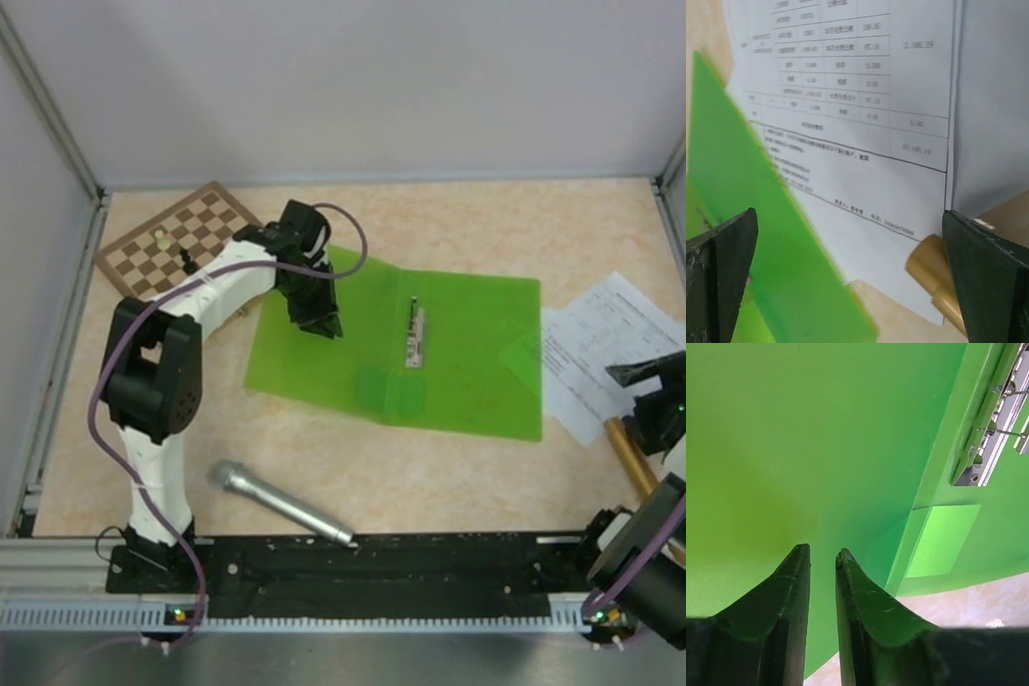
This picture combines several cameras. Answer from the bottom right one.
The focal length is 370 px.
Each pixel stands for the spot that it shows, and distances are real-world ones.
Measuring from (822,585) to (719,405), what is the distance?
14.8cm

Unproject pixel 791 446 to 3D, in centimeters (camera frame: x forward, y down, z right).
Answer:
(18.0, -3.4, -3.3)

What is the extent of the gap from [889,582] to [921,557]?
0.103ft

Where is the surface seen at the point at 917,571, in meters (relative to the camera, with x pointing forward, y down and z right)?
(0.298, 0.045, 0.046)

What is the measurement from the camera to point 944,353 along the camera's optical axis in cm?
18.6

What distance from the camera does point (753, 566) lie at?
8.52 inches

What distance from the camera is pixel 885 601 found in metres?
0.092

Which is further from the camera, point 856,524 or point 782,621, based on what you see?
point 856,524

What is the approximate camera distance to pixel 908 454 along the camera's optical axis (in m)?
0.218

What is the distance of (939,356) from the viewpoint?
7.31 inches

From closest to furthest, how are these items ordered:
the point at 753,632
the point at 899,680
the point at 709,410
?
1. the point at 899,680
2. the point at 753,632
3. the point at 709,410

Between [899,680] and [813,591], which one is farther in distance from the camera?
[813,591]

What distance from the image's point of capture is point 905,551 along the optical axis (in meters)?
0.275

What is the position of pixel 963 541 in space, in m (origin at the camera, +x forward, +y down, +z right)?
(0.302, 0.022, 0.083)

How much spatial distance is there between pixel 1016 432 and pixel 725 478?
0.584 ft

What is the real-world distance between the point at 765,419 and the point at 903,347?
7.3cm

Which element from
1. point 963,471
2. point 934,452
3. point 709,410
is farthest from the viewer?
point 963,471

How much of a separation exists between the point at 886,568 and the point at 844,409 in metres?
0.137

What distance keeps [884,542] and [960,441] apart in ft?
0.269

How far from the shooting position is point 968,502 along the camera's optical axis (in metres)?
0.272

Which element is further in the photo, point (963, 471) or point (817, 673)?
point (817, 673)

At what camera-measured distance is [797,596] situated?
95 millimetres

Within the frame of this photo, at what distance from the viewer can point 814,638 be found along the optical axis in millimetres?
295
